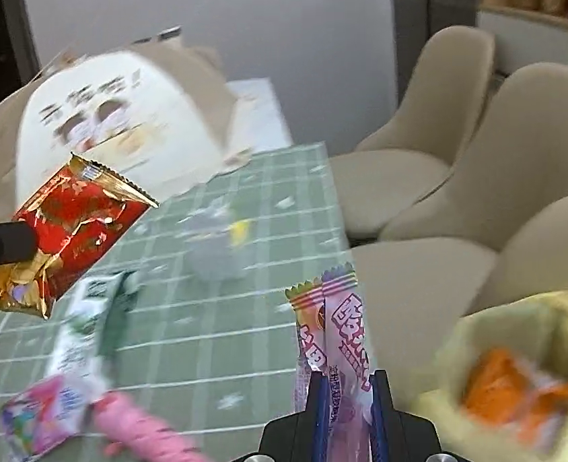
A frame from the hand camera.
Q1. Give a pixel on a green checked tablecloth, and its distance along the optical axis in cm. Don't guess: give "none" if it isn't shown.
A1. [224, 354], 34 cm

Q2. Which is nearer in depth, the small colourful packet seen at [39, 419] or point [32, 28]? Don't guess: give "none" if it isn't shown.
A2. The small colourful packet seen at [39, 419]

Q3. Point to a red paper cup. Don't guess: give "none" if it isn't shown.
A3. none

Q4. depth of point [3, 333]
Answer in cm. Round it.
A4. 42 cm

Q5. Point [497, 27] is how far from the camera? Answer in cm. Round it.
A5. 99 cm

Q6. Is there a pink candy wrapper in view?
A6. Yes

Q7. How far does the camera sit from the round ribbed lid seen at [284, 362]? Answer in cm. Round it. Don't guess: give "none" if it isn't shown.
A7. none

